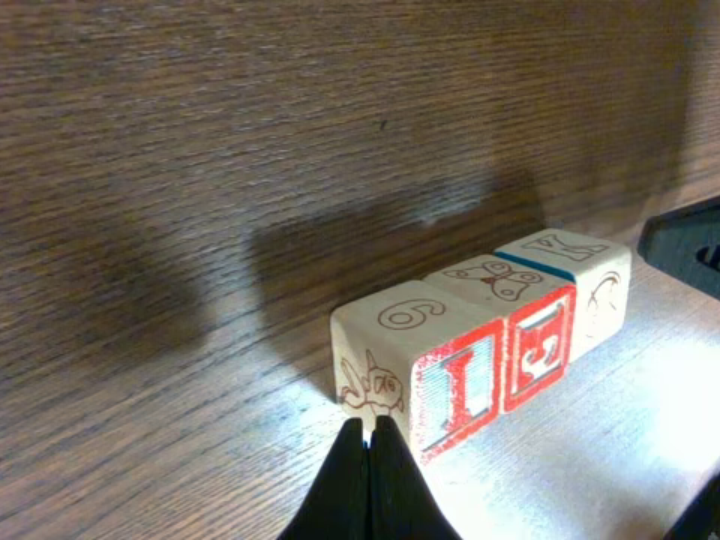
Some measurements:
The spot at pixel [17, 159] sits 7.7 cm from the camera.
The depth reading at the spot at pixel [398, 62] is 11.3 cm.
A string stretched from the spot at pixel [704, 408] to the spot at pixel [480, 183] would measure 34.0 cm.
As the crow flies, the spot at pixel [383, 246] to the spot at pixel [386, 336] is 2.8 cm.
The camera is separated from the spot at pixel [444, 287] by 12.9 cm.
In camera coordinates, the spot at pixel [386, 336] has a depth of 10.7 cm.
